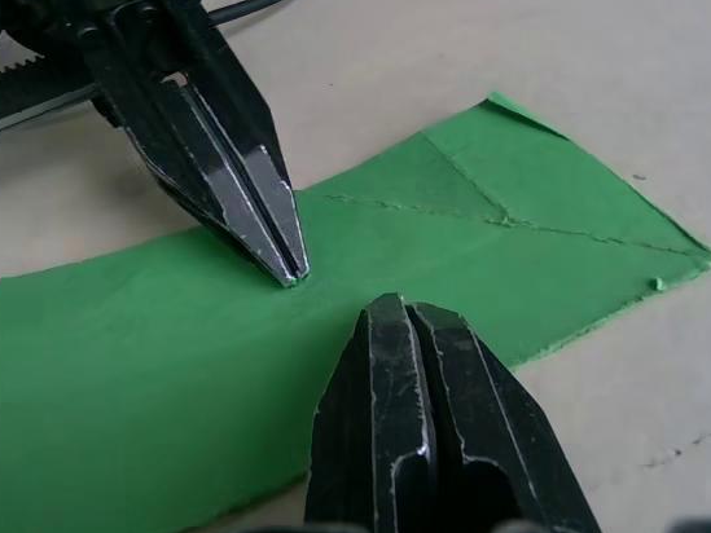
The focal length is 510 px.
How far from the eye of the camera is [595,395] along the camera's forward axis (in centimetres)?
9.7

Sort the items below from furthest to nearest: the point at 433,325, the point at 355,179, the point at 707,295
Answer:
1. the point at 355,179
2. the point at 707,295
3. the point at 433,325

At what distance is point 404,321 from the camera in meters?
0.080

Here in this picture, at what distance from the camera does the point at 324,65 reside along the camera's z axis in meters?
0.172

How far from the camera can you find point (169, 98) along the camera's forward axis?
0.385 feet

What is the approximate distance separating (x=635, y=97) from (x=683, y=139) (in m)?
0.020

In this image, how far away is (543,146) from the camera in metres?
0.133

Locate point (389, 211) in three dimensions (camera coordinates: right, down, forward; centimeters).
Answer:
(0.9, -1.4, 12.8)

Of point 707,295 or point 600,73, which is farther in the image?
point 600,73

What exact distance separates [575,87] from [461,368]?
112 millimetres

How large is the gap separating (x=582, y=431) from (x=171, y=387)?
0.081m

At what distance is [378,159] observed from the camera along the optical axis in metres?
0.138

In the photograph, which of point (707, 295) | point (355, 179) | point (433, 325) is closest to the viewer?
point (433, 325)

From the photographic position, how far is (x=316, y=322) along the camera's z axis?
0.368 ft

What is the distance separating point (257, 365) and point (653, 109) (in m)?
0.127

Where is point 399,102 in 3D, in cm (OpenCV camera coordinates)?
(1.3, -4.9, 15.1)

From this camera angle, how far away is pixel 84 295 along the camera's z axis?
0.122m

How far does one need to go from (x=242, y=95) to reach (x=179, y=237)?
0.130ft

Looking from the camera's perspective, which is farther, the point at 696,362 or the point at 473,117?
the point at 473,117

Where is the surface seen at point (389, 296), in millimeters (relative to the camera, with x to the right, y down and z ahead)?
(6, 5, 90)

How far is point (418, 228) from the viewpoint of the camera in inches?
4.86

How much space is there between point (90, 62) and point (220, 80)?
0.030m

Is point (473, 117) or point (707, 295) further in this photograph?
point (473, 117)
